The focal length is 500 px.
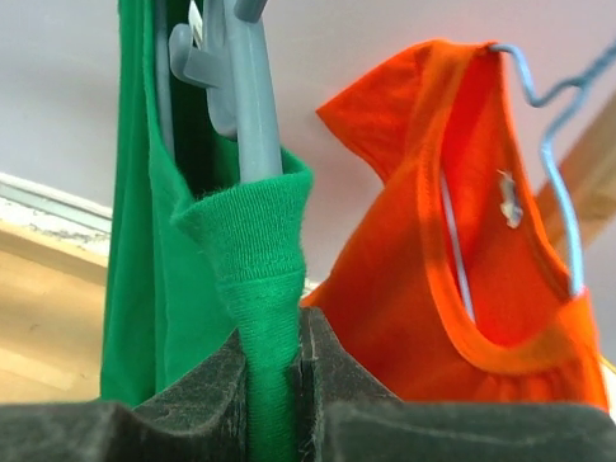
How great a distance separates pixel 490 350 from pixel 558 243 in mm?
59

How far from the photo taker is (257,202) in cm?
10.1

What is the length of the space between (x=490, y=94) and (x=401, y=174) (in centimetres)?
7.7

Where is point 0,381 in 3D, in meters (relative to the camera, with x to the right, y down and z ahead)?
(-0.346, 0.169, 0.550)

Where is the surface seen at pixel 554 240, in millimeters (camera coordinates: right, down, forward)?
(115, 5, 233)

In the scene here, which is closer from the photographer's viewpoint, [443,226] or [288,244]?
[288,244]

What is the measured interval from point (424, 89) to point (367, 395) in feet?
1.021

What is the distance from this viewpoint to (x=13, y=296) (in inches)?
24.28

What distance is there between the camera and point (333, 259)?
0.691 meters

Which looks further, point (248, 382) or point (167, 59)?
point (167, 59)

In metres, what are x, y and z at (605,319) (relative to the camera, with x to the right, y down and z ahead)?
(0.382, 0.114, 0.634)

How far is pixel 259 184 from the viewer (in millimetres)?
101

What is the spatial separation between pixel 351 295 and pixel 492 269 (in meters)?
0.144

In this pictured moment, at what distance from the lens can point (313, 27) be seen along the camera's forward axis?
1.521ft

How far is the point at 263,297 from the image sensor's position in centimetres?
10.1

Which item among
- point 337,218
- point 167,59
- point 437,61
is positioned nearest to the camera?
point 167,59

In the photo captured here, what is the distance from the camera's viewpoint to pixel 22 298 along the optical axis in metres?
0.618

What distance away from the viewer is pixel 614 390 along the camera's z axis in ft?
1.808

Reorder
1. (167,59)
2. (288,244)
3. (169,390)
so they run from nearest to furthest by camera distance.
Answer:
1. (169,390)
2. (288,244)
3. (167,59)

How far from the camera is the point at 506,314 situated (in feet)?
0.775

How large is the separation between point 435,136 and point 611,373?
0.431 m

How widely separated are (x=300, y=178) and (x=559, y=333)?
134 millimetres

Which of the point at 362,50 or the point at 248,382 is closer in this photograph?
the point at 248,382
